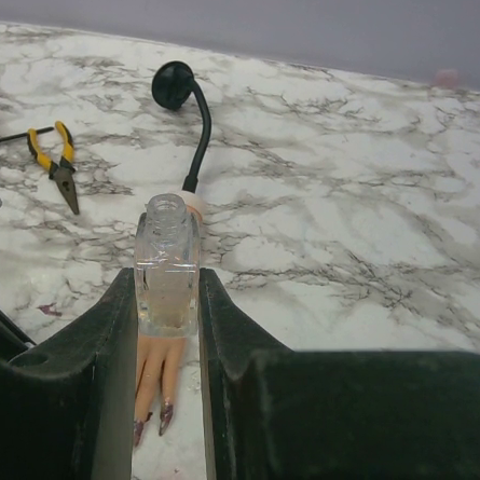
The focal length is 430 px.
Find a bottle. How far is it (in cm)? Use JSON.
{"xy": [168, 243], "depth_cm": 13.0}
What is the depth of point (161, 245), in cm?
13.0
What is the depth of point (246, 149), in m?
0.568
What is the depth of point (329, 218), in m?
0.498
